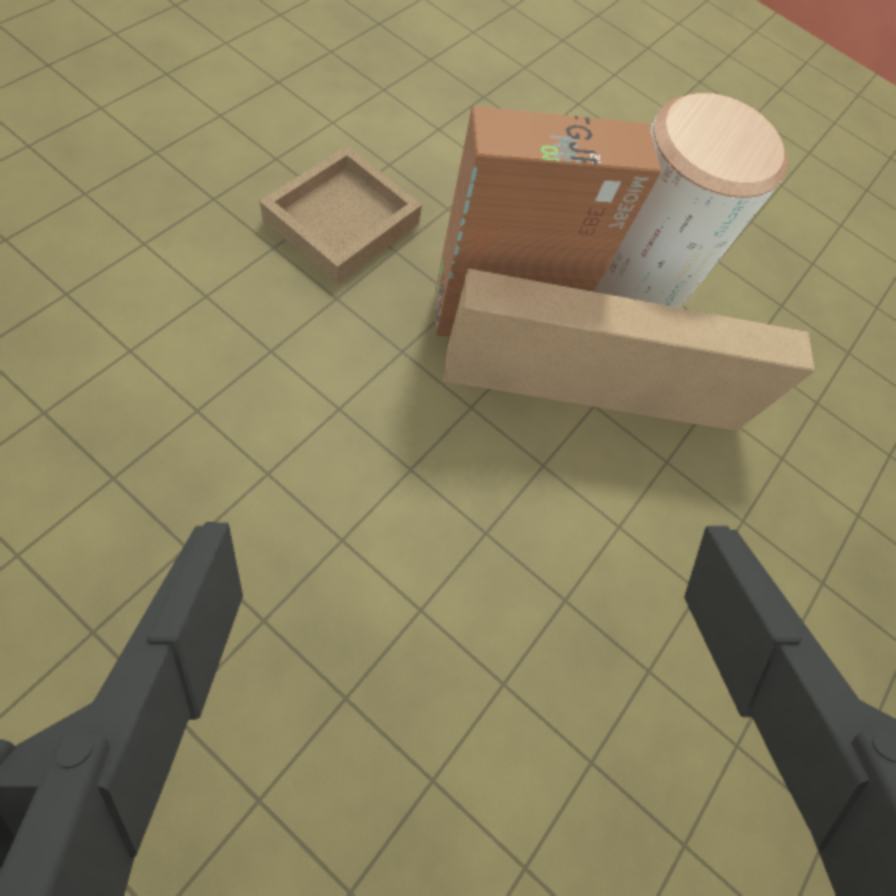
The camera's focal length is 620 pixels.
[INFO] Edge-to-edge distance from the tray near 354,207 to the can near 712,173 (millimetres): 106
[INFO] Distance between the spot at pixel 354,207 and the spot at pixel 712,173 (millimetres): 212
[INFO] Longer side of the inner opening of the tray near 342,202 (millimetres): 60
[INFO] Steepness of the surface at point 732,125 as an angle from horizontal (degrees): 0
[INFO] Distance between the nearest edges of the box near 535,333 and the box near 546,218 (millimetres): 7
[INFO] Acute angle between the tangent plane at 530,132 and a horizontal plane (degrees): 0
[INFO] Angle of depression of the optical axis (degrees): 65
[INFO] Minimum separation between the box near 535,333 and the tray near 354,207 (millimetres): 75
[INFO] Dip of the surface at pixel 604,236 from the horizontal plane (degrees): 90
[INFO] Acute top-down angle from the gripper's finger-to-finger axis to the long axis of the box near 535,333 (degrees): 6
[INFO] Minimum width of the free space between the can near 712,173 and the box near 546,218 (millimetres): 10
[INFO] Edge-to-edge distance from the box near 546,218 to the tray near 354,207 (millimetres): 45
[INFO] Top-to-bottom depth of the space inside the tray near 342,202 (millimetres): 10
